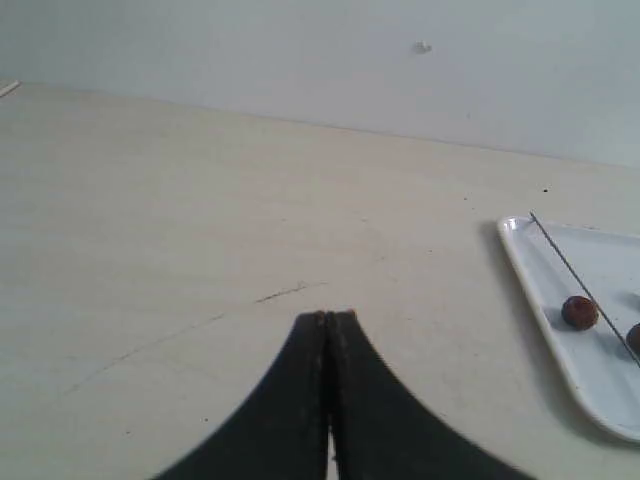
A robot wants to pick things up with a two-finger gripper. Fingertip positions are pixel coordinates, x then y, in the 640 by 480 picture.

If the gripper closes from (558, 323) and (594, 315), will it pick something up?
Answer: Yes

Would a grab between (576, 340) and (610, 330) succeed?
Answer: No

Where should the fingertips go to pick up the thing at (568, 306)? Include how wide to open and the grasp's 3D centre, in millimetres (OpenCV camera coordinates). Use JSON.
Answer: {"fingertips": [[547, 304], [606, 336]], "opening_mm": 48, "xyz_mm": [210, 83, 406]}

